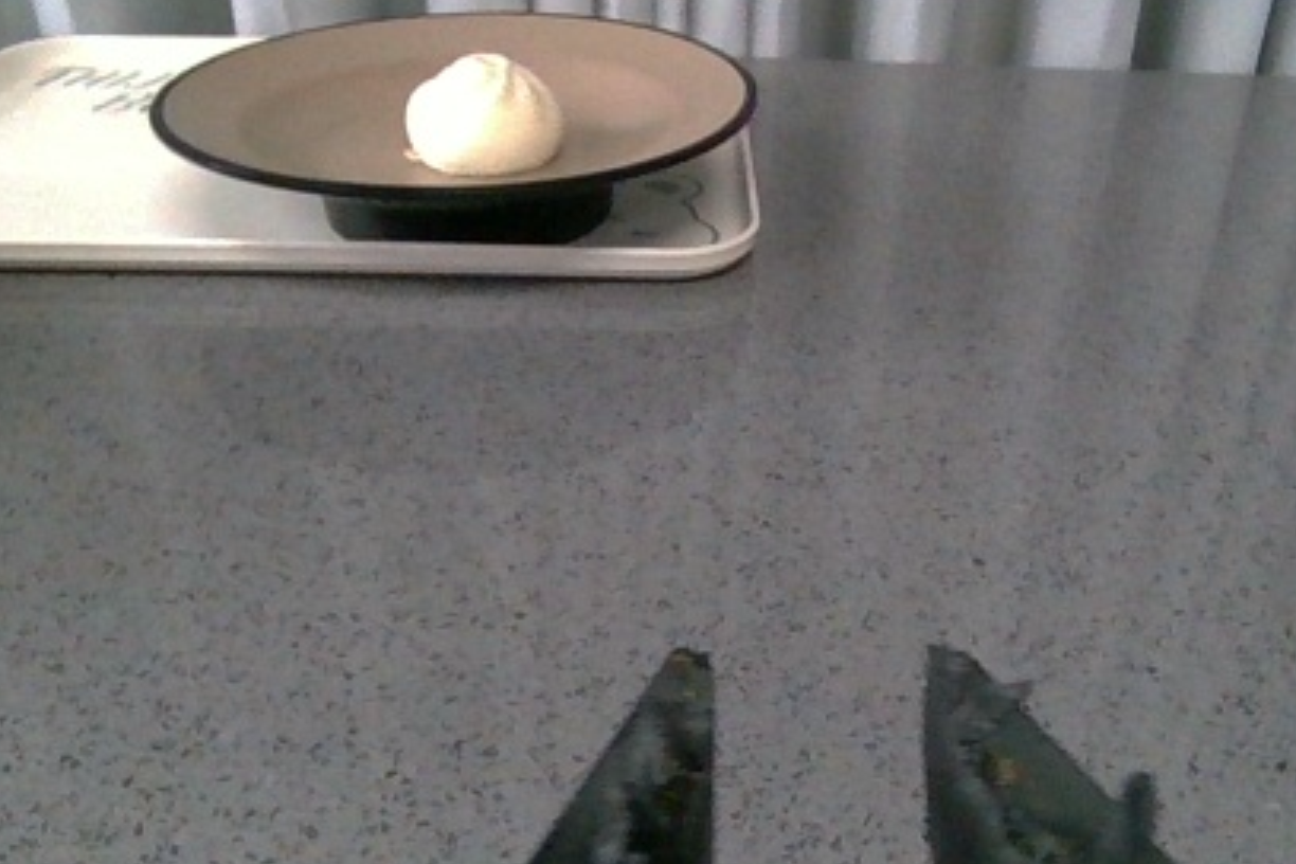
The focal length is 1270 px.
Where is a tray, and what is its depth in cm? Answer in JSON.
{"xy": [27, 163], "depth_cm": 55.8}
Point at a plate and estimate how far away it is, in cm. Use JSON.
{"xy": [293, 112], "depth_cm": 51.3}
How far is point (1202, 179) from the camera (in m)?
0.57
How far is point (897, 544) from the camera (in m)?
0.33
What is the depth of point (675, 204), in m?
0.52
